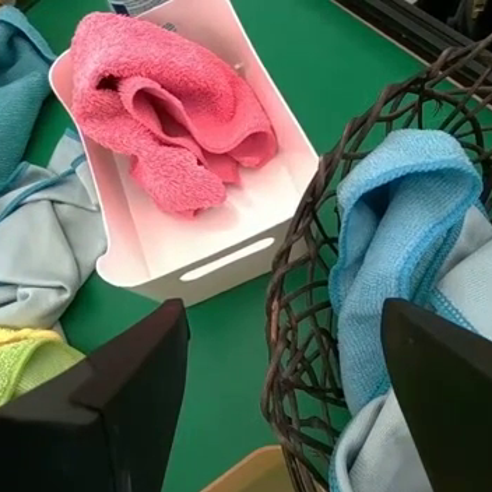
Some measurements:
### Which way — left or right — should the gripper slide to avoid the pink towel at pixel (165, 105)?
right

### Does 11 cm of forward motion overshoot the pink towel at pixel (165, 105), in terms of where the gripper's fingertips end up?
No.

